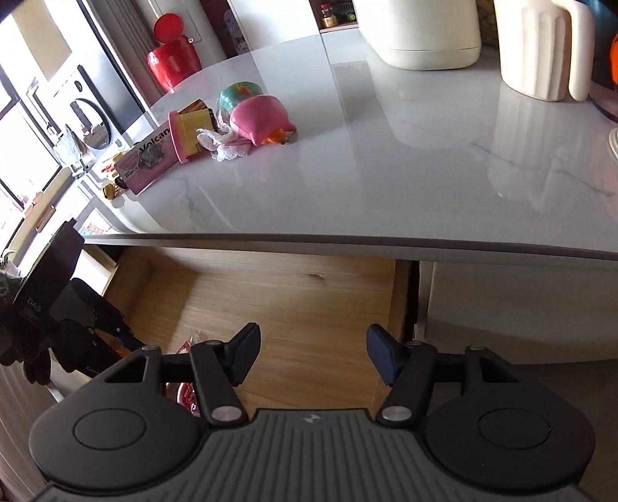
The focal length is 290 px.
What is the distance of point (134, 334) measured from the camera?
13.51 inches

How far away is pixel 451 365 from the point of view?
8.2 centimetres

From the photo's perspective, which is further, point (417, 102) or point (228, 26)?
point (228, 26)

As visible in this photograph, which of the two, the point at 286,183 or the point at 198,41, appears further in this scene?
the point at 198,41

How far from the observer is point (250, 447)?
1.77 inches

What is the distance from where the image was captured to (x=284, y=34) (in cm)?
117.1

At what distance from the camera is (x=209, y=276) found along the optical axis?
36.2 cm

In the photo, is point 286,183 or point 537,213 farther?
point 286,183

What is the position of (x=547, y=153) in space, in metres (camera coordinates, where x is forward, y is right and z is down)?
(0.139, 0.162, -0.075)

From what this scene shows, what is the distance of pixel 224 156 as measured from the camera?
21.6 cm

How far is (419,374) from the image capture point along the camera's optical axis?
73mm

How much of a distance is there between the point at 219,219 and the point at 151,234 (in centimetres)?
6.4

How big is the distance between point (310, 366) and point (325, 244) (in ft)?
0.519

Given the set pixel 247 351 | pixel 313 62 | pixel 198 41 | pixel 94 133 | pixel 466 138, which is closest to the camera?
pixel 247 351

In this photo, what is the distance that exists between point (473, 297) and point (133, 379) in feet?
0.628

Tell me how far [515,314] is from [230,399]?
20.9 cm

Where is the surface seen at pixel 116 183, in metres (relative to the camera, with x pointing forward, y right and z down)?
(0.258, -0.219, -0.088)

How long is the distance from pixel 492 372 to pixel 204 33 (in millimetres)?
1985

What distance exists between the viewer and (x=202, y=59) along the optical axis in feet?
4.252

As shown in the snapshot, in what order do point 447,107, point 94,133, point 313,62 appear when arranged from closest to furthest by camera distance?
point 447,107
point 313,62
point 94,133

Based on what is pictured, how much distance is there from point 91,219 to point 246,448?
320mm

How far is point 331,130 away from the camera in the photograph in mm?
203

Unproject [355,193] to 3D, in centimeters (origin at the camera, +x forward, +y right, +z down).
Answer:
(15.7, 2.4, -3.9)
